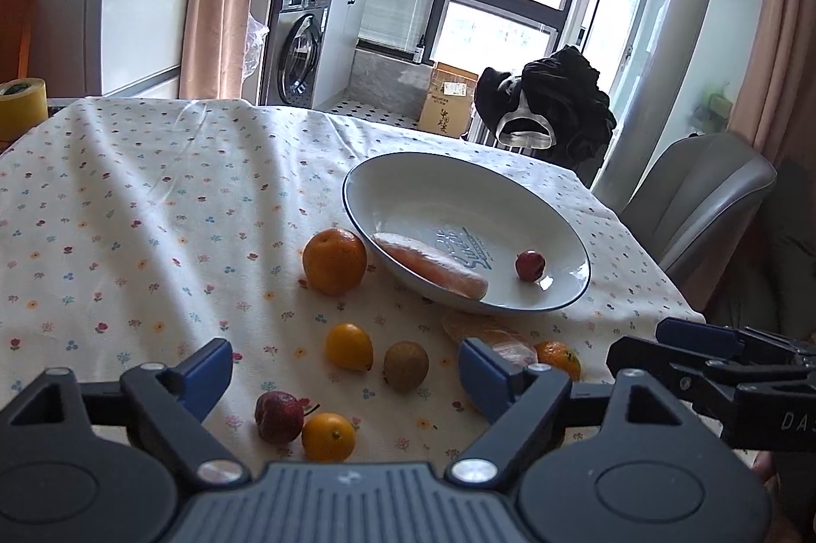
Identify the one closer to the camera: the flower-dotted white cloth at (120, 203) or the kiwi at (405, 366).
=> the kiwi
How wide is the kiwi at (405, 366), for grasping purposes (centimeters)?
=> 2.5 centimeters
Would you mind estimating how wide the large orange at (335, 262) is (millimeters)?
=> 41 millimeters
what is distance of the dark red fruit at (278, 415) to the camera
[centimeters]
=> 18.3 centimeters
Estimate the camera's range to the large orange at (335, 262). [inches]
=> 10.5 inches
